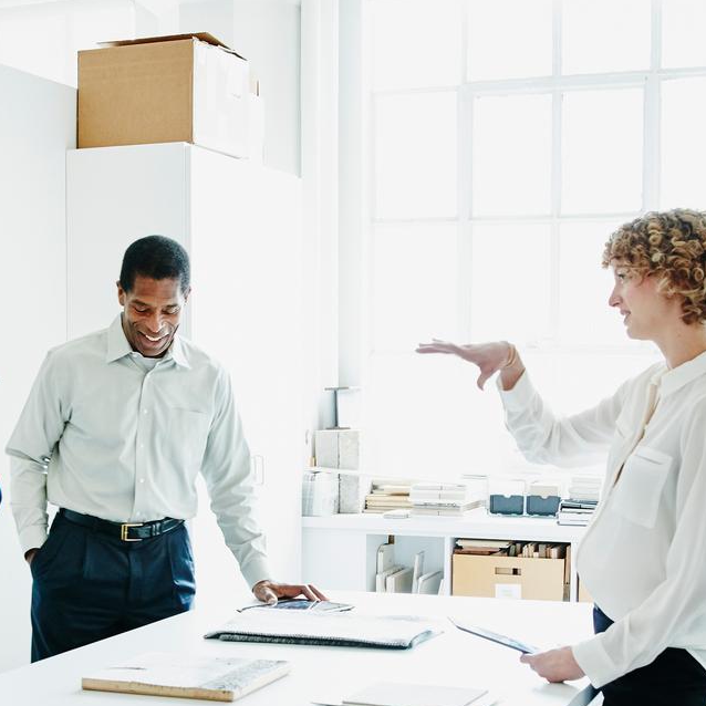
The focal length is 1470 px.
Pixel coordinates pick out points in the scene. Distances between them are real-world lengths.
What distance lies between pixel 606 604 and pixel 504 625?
1.95 feet

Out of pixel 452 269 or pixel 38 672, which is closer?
pixel 38 672

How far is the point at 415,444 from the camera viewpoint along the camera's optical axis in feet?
21.6

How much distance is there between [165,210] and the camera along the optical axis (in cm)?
506

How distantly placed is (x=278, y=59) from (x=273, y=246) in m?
1.07

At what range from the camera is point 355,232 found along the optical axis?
6592 millimetres

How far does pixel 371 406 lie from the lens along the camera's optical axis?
665cm

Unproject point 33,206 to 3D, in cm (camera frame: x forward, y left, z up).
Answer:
(495, 108, 50)

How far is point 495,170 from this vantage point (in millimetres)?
6577

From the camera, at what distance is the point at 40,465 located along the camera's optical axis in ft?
11.3

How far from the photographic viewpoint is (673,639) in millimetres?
2440

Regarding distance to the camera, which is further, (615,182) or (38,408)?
(615,182)

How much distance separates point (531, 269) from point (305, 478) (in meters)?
1.38

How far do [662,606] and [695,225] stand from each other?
0.69 meters

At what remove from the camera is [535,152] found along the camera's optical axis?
21.4 feet

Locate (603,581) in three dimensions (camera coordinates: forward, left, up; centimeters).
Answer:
(260, -44, -40)

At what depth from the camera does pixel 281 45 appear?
642 cm

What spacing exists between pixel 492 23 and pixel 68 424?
373cm

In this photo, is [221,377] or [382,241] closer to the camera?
[221,377]

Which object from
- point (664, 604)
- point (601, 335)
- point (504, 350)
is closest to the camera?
point (664, 604)

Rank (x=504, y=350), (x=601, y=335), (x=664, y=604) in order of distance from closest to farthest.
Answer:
1. (x=664, y=604)
2. (x=504, y=350)
3. (x=601, y=335)

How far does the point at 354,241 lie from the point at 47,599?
3.53 metres

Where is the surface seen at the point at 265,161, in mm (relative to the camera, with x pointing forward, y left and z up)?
(6351, 380, 813)
